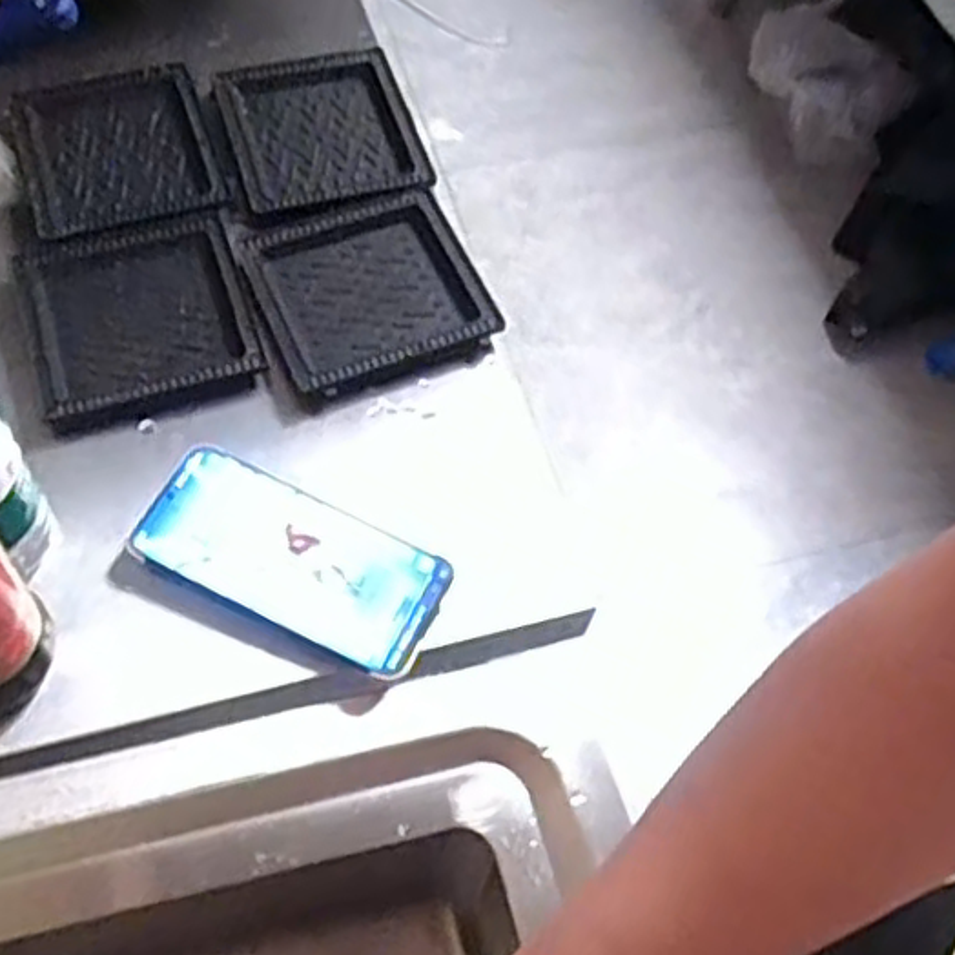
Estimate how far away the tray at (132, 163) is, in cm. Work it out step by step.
Edge pixels: (21, 173), (208, 132)
Physical size parallel to the image plane ≈ 12.6 cm
Size in the image = √((208 - 21)² + (173 - 132)²) = 191 px
Focal length ≈ 1100 px
Depth = focal length × physical size / size in the image = 1100 × 12.6 / 191 = 72.6 cm
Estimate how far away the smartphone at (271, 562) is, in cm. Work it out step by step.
Edge pixels: (157, 494), (429, 626)
Physical size parallel to the image plane ≈ 16.2 cm
Size in the image = √((429 - 157)² + (626 - 494)²) = 302 px
Depth = focal length × physical size / size in the image = 1100 × 16.2 / 302 = 59.0 cm
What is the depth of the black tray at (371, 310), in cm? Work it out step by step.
Edge pixels: (266, 325), (468, 257)
Physical size parallel to the image plane ≈ 12.9 cm
Size in the image = √((468 - 266)² + (325 - 257)²) = 213 px
Depth = focal length × physical size / size in the image = 1100 × 12.9 / 213 = 66.6 cm
